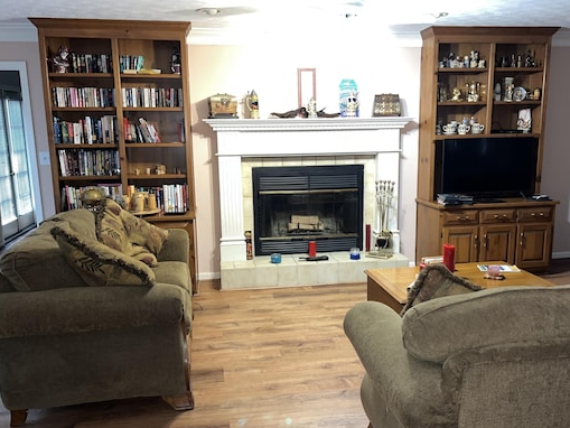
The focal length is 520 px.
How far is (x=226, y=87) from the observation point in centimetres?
504

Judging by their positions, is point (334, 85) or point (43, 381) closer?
point (43, 381)

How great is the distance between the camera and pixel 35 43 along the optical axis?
4785 mm

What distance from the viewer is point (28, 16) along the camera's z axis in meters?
4.32

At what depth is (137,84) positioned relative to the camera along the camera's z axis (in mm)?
4933

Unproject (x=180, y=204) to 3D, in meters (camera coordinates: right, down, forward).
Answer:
(-0.98, -0.09, 4.97)

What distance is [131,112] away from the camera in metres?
4.99

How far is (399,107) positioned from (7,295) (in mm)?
3875

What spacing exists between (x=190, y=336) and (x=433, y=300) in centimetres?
241

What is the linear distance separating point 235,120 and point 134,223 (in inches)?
64.2

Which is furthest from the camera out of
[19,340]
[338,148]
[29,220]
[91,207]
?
[29,220]

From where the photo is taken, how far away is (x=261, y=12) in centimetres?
427

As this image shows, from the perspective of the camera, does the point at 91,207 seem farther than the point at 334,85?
No

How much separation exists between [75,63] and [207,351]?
9.43ft

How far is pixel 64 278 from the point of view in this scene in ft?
8.41

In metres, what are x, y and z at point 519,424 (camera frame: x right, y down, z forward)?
(0.71, 0.64, 1.56)

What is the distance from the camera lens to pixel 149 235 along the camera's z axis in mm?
3724

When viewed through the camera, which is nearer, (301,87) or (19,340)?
(19,340)

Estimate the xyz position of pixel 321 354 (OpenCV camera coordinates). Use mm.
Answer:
(242, 917, 3391)

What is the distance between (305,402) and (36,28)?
12.7ft

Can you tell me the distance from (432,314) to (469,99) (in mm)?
4109

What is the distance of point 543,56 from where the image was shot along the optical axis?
5.09m

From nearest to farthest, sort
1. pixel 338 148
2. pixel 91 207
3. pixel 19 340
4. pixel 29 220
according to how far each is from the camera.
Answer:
pixel 19 340 < pixel 91 207 < pixel 338 148 < pixel 29 220
